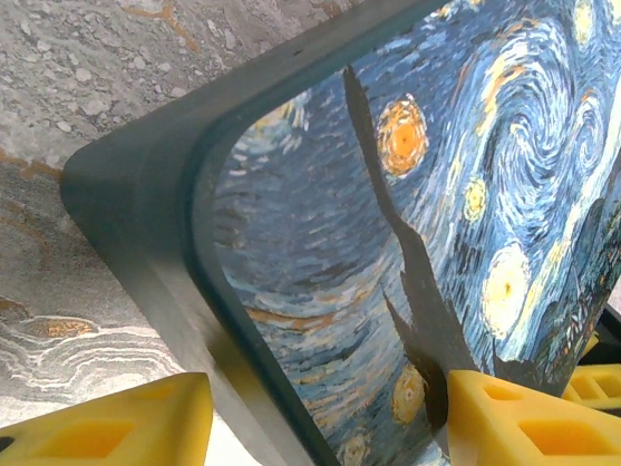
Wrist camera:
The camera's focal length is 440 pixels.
viewer distance to the painted lid at pixel (x=481, y=187) ... 90 mm
pixel (x=241, y=46) rearward offset from pixel (x=433, y=342) ... 49 mm
distance from pixel (x=370, y=350) to the painted lid at pixel (x=481, y=187) ... 42 mm
pixel (x=399, y=192) to pixel (x=414, y=70) straight line ... 20 mm
pixel (x=511, y=328) camera range ... 108 mm
